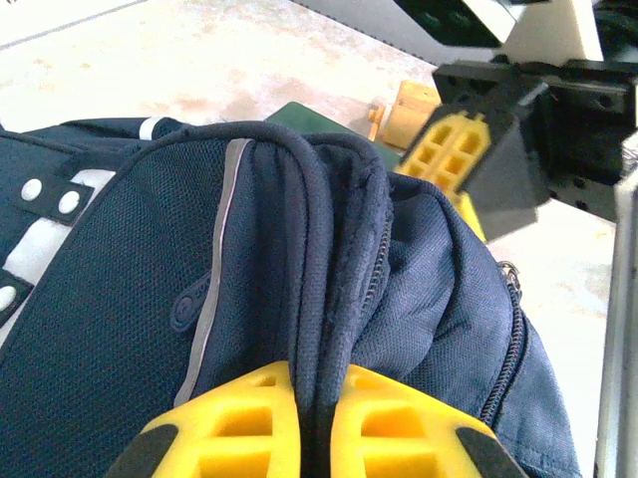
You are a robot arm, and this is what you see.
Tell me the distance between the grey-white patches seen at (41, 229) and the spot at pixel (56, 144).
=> Roughly 66 millimeters in a straight line.
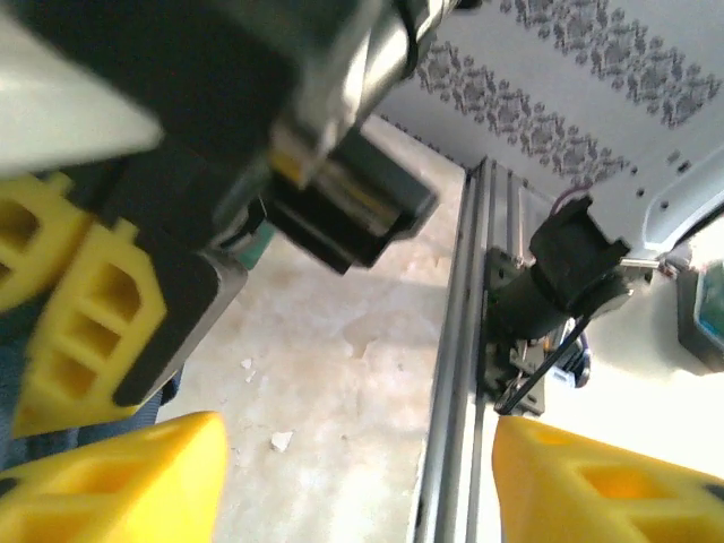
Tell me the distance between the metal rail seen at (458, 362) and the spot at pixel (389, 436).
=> Roughly 113 millimeters in a straight line.
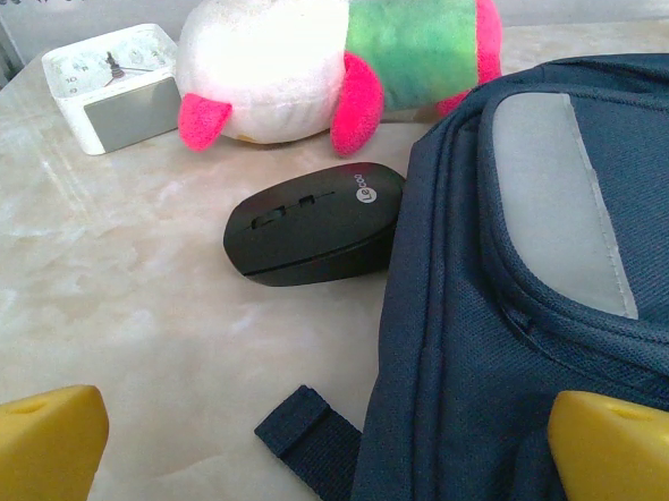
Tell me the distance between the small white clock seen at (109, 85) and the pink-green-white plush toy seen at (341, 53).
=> Roughly 140 millimeters in a straight line.
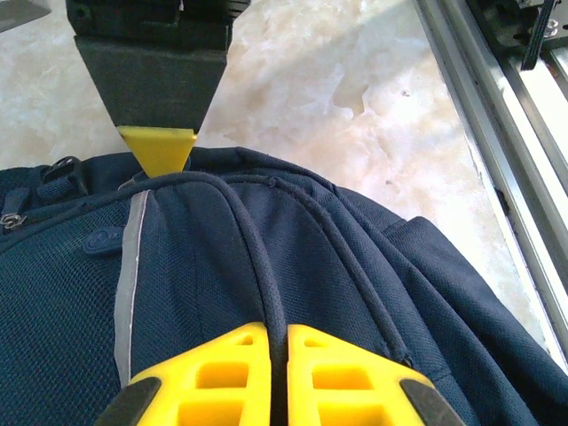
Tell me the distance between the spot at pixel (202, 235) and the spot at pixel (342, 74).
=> Roughly 221 millimeters in a straight line.
